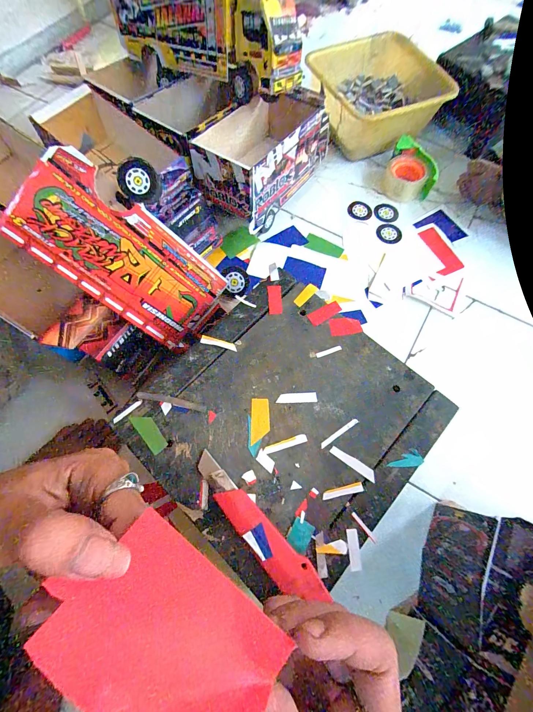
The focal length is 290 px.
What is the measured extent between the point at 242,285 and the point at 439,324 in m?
0.394

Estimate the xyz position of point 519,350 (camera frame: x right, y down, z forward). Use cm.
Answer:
(47.0, -1.1, 54.7)

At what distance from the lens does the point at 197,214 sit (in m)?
0.539

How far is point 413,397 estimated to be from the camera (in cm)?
32.5

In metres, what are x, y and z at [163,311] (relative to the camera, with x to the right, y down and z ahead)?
(-0.151, -0.065, 0.432)

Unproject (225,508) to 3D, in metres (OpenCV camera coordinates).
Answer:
(-0.039, 0.147, 0.283)

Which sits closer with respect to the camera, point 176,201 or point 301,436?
point 301,436

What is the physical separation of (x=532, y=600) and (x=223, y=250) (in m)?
0.670

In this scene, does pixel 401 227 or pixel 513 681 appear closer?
pixel 513 681

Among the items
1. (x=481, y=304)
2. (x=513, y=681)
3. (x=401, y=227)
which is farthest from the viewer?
(x=401, y=227)

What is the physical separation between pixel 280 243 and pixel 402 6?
0.953 metres

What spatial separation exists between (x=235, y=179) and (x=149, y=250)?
216mm

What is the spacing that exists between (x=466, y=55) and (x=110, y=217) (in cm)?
81.9

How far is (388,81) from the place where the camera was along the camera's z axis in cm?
70.6

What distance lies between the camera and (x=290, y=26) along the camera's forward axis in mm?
462

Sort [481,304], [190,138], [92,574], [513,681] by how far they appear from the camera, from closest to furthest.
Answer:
[92,574]
[513,681]
[190,138]
[481,304]

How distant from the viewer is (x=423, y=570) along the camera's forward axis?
1.362 feet

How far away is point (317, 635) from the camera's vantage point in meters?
0.128

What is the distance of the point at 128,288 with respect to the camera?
0.409m

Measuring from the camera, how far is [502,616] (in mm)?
310

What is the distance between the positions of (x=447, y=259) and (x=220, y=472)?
2.070 feet

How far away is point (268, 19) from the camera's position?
0.429m

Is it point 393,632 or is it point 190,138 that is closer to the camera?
point 393,632
